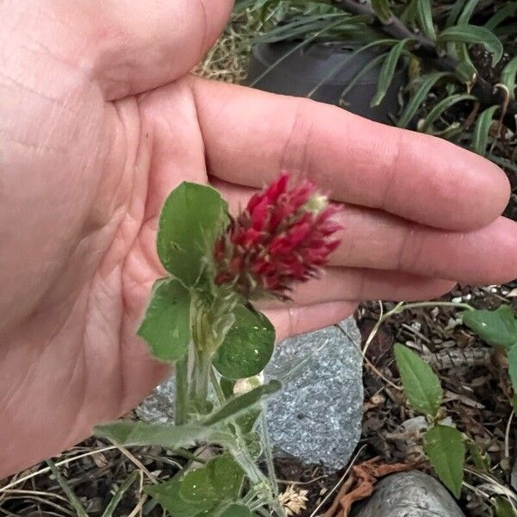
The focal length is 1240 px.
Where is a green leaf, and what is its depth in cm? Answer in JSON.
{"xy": [162, 434], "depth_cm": 26.4}
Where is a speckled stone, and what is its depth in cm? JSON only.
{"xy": [304, 397], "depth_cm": 42.7}
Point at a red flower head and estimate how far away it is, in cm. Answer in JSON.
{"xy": [277, 240], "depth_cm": 25.3}
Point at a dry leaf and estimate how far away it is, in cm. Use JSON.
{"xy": [362, 484], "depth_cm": 40.7}
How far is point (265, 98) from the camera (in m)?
0.357
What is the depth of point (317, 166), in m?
0.351
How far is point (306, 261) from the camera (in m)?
0.255
